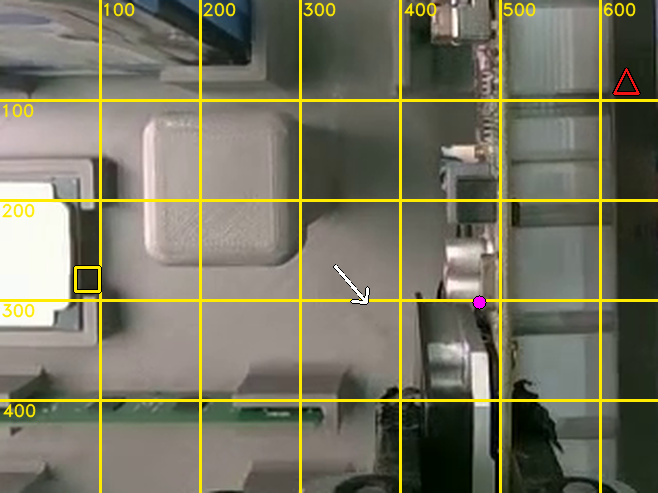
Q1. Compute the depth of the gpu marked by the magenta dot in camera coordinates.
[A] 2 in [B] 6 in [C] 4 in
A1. B

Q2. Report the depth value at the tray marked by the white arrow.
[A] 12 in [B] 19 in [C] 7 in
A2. A

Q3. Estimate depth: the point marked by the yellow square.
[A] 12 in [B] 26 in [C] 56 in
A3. A

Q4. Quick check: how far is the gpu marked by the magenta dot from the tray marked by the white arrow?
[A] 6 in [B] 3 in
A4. A

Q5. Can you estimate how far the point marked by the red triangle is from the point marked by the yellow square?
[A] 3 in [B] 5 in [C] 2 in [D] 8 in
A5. D

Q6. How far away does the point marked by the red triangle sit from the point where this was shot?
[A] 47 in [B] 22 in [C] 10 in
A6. C

